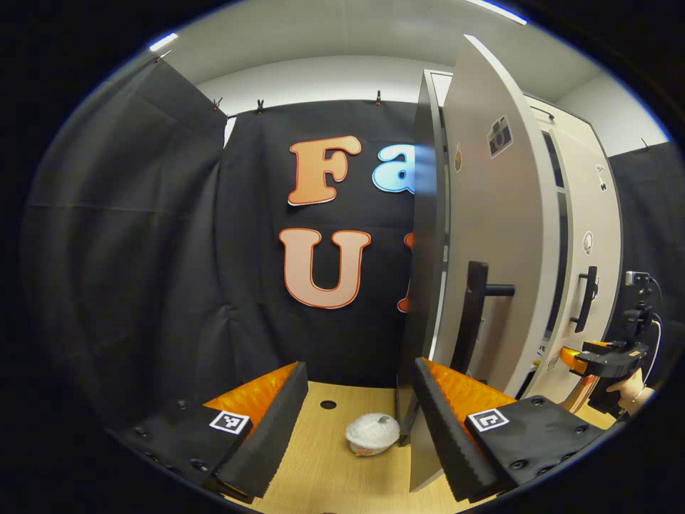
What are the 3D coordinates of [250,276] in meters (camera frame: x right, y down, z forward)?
(-0.357, 0.085, 0.828)

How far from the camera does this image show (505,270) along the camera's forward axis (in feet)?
0.50

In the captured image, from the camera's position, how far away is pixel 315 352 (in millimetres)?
824

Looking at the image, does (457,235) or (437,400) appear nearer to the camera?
(437,400)

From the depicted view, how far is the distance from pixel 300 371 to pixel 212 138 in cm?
98.7

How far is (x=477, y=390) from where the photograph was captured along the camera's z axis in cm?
8.3

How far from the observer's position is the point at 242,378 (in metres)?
0.79

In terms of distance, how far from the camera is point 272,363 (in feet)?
2.71

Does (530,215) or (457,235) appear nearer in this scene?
(530,215)

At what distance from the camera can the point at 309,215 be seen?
0.79 m

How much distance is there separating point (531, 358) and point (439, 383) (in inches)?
2.95

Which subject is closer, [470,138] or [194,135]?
[470,138]

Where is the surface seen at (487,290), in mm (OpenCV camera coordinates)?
(103, 27, 138)

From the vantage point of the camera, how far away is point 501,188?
15.9 centimetres

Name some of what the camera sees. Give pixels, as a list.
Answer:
- shoe cabinet (598, 214)
- wooden worktop (330, 471)

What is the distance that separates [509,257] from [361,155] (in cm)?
75.9

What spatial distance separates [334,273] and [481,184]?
629mm

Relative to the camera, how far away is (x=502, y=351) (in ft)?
0.43
